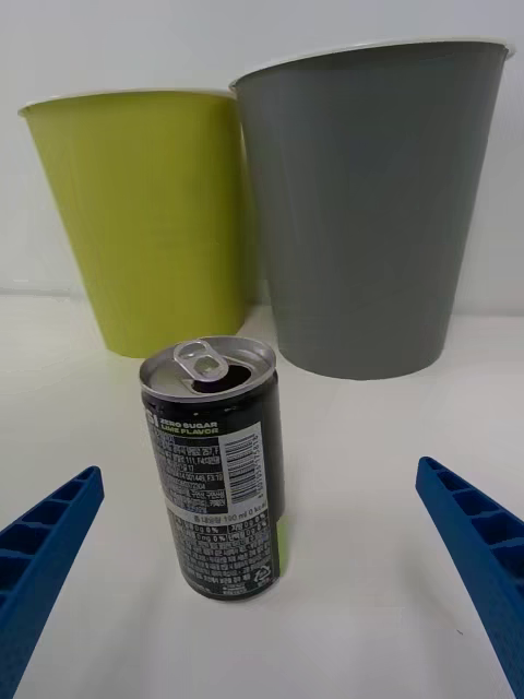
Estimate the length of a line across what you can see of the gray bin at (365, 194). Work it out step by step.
Real size ≈ 23.3 cm
Opposite edges: (368, 48), (421, 368)
Apparent size = sqrt((421 - 368)^2 + (368 - 48)^2) = 324 px
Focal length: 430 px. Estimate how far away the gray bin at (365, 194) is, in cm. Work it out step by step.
Distance = focal length * real size / apparent size = 430 * 23.3 / 324 = 30.9 cm
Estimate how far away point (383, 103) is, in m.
0.256
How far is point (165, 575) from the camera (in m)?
0.198
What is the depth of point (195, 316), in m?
0.418
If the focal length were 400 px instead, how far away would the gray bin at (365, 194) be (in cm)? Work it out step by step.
Distance = focal length * real size / apparent size = 400 * 23.3 / 324 = 28.8 cm
